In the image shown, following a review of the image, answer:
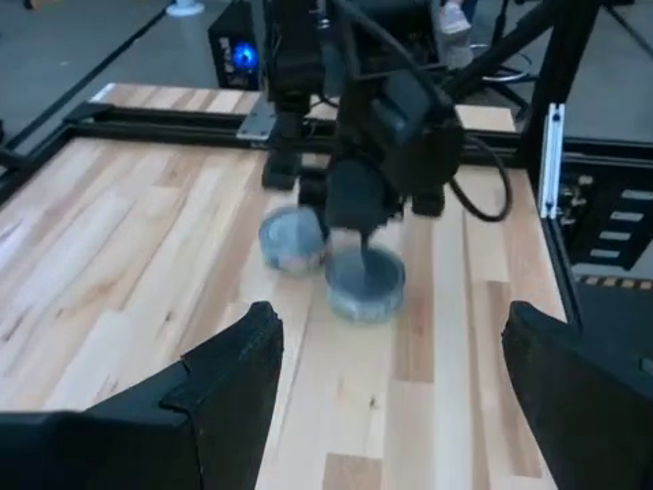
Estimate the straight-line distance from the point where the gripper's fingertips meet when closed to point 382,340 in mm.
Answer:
355

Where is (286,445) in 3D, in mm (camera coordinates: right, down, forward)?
(-34, 174, 381)

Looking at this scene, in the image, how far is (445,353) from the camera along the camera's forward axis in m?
0.440

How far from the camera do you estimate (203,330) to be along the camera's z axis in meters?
0.469

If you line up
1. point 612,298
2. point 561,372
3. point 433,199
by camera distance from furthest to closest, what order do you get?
point 612,298
point 433,199
point 561,372

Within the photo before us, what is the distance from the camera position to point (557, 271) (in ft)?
1.684

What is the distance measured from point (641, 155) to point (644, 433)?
2.461 ft

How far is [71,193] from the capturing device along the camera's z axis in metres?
0.639

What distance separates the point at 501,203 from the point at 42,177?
0.668 metres

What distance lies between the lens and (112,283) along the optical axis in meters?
0.518

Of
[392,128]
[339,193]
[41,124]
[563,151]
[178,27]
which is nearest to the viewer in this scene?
[392,128]

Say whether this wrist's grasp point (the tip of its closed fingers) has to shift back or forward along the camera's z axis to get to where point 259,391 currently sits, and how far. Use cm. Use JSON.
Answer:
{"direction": "back", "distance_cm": 2.3}

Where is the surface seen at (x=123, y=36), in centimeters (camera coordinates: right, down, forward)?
(-157.6, -162.2, 350.0)

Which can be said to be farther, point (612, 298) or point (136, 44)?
point (136, 44)

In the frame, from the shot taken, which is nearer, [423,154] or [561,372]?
[561,372]

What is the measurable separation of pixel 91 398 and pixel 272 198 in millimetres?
328

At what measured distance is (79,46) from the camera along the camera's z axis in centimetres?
337.1

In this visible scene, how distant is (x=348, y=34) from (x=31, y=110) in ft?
9.813

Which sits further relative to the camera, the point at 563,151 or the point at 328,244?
the point at 563,151

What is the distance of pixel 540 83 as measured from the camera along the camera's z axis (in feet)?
1.950

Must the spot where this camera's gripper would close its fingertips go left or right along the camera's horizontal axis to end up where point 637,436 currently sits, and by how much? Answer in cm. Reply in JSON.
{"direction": "right", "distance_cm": 2.8}

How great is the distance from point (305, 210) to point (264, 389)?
1.256 ft

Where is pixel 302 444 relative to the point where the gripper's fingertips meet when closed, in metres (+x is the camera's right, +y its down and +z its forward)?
(-0.036, 0.152, 0.271)

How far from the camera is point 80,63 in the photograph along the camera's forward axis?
124.00 inches

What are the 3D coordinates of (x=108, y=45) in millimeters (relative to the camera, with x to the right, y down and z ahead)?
(-1626, -1488, 3368)

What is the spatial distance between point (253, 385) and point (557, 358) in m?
0.056

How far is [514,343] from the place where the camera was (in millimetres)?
95
